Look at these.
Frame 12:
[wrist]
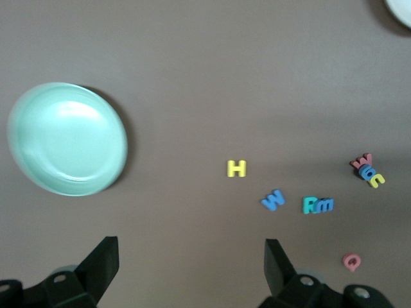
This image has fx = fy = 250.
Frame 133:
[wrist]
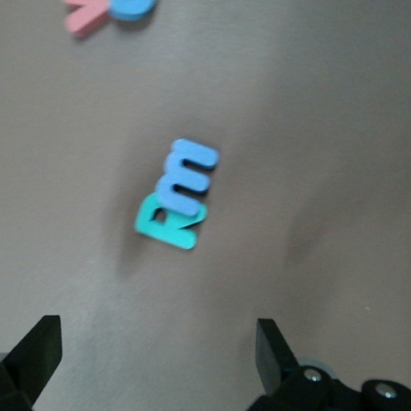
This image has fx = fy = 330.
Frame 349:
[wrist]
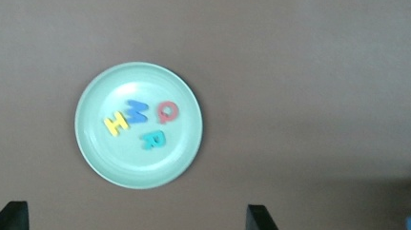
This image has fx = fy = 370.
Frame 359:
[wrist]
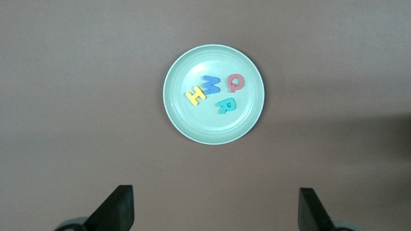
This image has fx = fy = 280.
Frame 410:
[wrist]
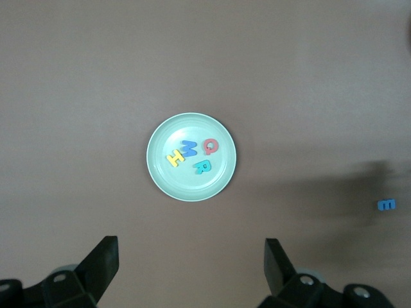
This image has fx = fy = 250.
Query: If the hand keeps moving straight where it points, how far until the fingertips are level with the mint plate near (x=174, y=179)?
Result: 41.2 cm
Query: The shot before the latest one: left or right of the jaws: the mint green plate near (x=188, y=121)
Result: left
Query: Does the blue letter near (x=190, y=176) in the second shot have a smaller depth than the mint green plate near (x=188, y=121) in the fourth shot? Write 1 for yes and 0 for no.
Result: 1
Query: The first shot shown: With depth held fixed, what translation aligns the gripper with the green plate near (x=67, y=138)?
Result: 24.3 cm left / 7.1 cm up
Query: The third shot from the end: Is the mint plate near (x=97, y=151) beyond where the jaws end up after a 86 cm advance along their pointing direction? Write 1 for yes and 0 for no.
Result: 0
